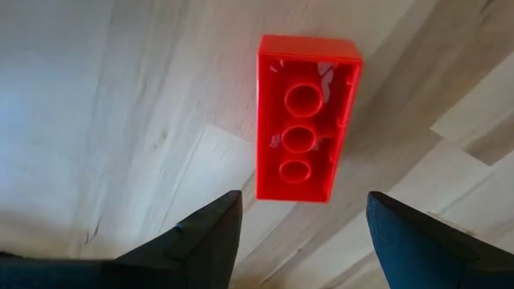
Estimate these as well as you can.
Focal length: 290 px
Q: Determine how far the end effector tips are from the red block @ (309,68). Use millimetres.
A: 50mm
